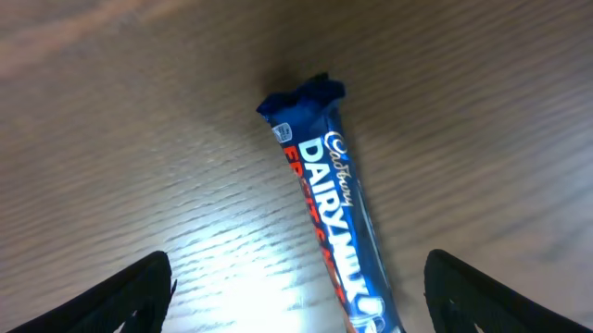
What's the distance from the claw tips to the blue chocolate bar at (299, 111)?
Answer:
6.3 cm.
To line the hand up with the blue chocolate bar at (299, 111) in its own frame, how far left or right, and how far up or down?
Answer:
Right: 0.2 cm and up: 4.0 cm.
